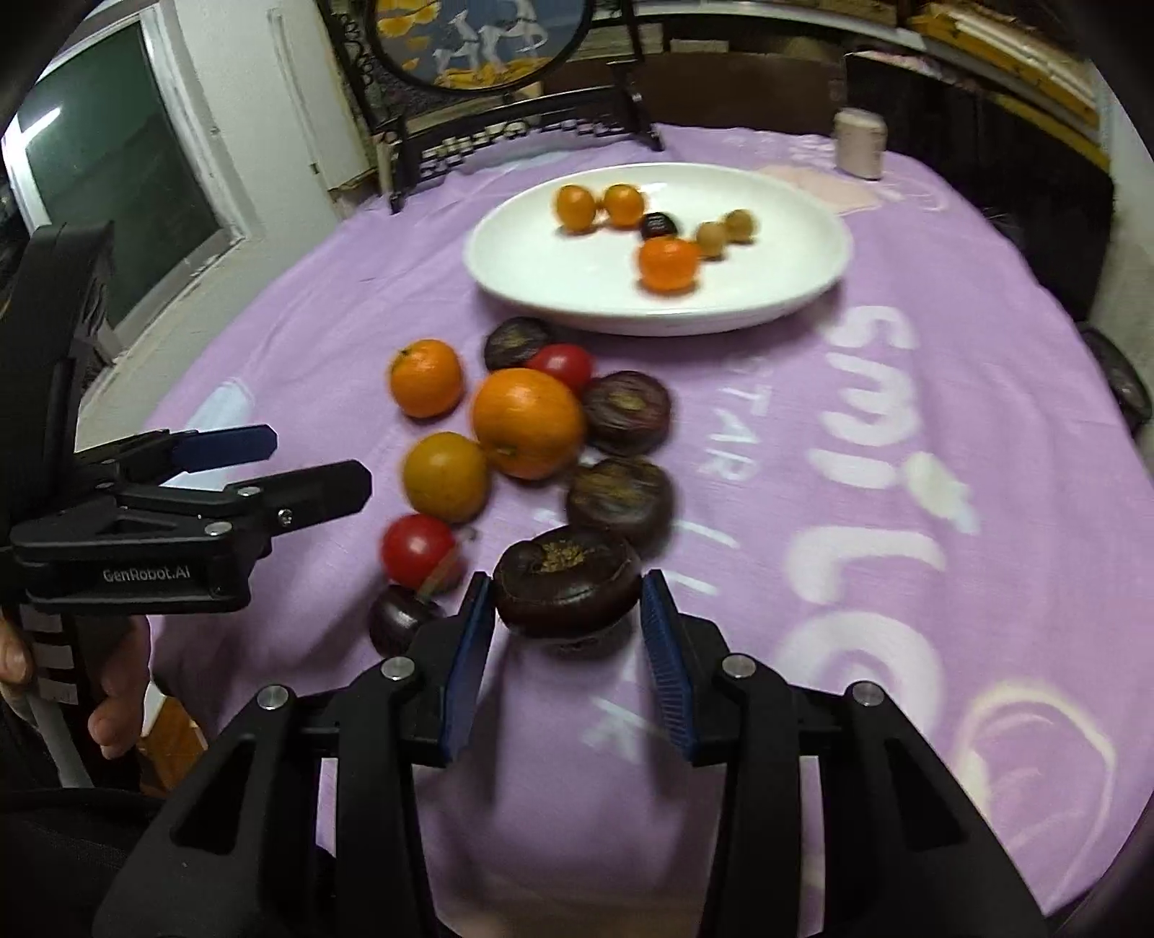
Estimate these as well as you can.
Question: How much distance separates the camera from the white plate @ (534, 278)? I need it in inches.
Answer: 10.9in

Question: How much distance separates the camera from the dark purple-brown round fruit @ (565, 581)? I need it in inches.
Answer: 4.3in

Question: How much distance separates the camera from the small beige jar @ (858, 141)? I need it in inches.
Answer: 13.0in

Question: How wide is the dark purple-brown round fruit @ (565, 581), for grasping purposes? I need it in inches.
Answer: 1.5in

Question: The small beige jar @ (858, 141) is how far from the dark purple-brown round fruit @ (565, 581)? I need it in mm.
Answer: 584mm

